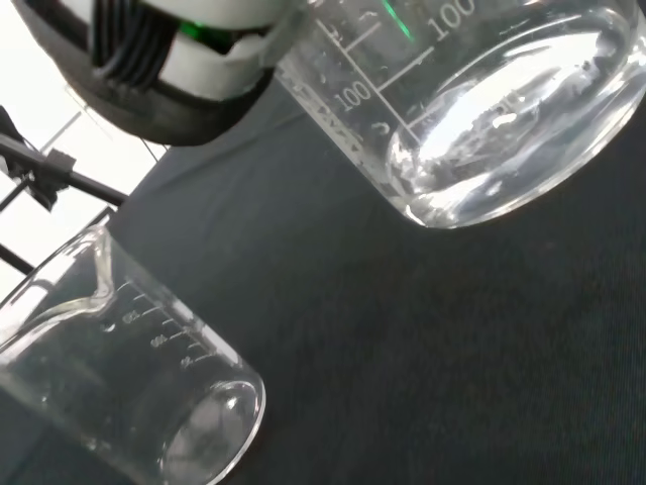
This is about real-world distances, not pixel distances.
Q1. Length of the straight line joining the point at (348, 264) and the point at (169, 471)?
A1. About 4.9in.

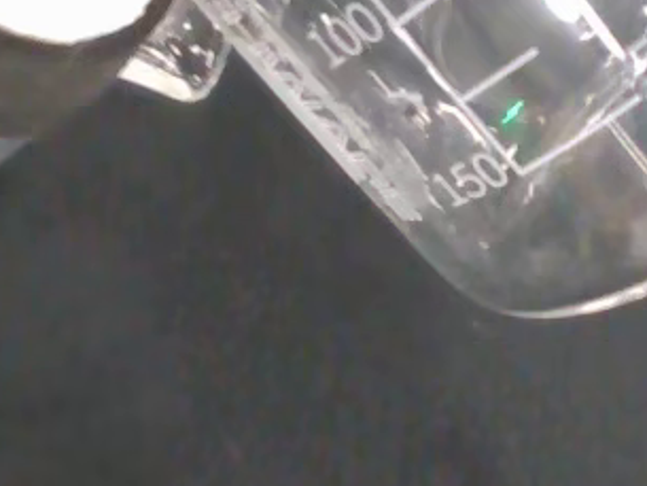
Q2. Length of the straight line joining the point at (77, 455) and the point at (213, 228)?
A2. About 2.5in.

